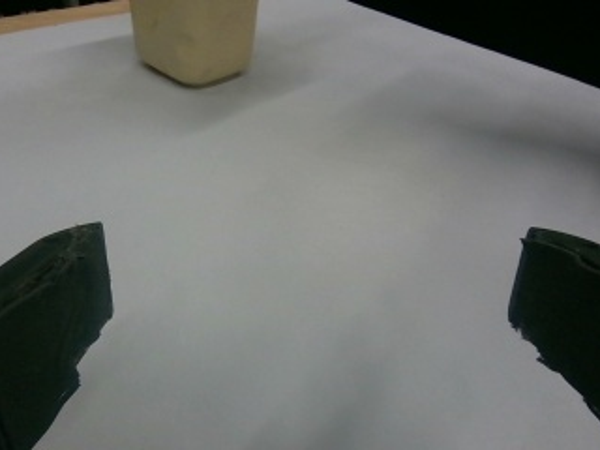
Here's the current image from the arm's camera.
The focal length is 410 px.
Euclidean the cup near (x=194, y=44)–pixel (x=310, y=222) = 17.3 centimeters.
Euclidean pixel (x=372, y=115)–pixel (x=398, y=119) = 2.3 centimeters.
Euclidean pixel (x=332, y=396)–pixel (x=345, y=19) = 50.2 centimeters.
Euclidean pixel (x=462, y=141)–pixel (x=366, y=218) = 14.8 centimeters.
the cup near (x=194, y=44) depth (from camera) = 30.2 centimeters.
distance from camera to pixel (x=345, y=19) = 53.4 centimeters.
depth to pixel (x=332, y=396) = 16.4 centimeters.
